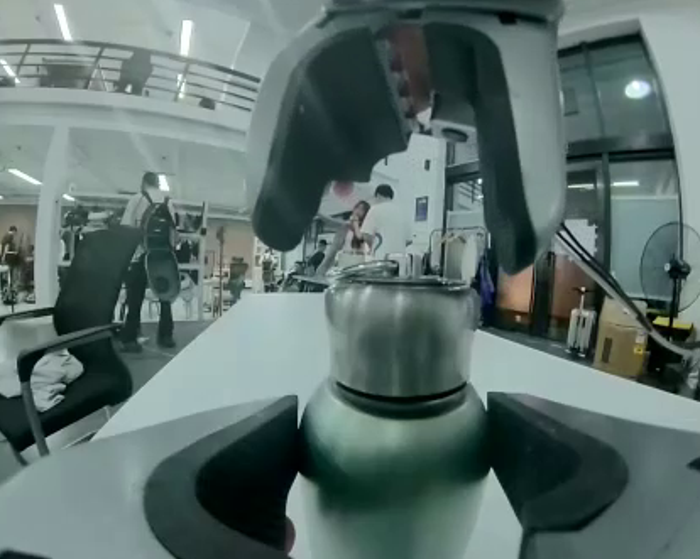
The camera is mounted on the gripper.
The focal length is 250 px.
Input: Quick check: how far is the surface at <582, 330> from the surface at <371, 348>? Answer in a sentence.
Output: distance from the surface at <582, 330> to the surface at <371, 348> is roughly 3263 millimeters
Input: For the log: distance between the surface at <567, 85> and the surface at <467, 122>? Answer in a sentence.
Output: Between the surface at <567, 85> and the surface at <467, 122>, the distance is 4570 millimeters.
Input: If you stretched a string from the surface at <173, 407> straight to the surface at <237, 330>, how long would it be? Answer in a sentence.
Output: Measured in 3D, the distance from the surface at <173, 407> to the surface at <237, 330> is 314 millimeters.
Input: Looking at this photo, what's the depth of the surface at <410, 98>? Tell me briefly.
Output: The depth of the surface at <410, 98> is 114 millimeters.
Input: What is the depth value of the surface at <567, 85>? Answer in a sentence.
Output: Relative to the camera, the surface at <567, 85> sits at a depth of 2282 millimeters.
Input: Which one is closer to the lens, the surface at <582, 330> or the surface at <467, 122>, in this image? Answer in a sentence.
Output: Between the surface at <582, 330> and the surface at <467, 122>, the one more in the foreground is the surface at <467, 122>.
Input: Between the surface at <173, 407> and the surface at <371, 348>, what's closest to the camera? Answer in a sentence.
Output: The nearer to the camera, of the surface at <173, 407> and the surface at <371, 348>, is the surface at <371, 348>.
